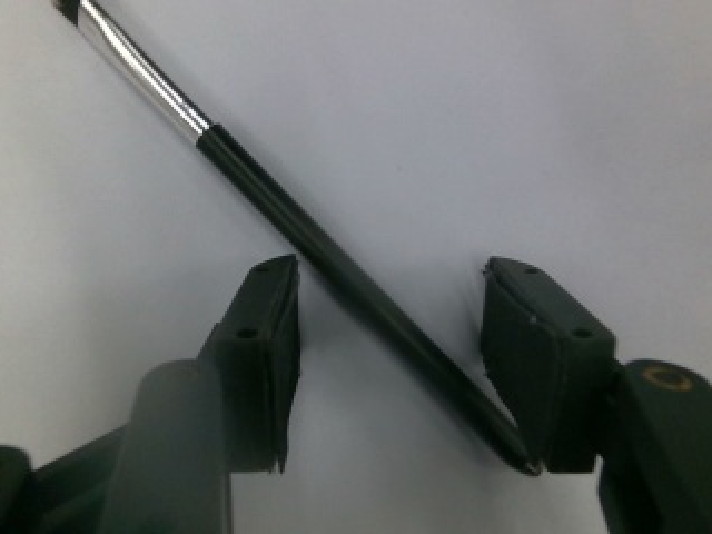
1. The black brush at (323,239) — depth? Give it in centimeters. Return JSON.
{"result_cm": 11.0}
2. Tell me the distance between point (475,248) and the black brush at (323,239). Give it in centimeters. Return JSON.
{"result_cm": 3.5}
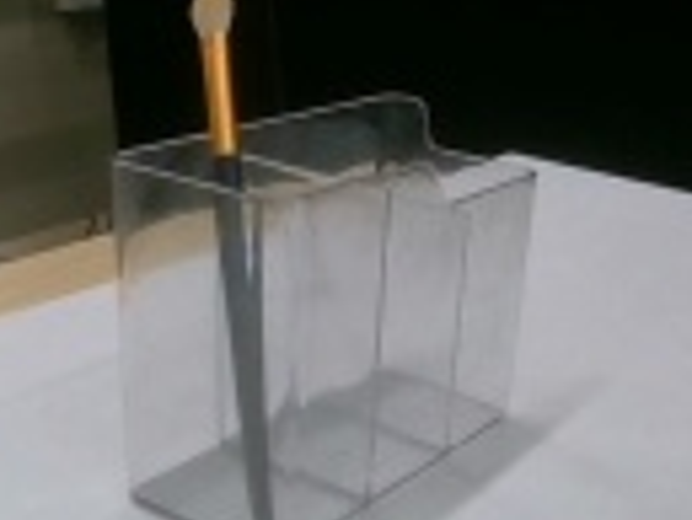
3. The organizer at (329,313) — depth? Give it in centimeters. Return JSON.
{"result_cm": 29.6}
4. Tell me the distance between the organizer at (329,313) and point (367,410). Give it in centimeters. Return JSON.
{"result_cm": 3.9}
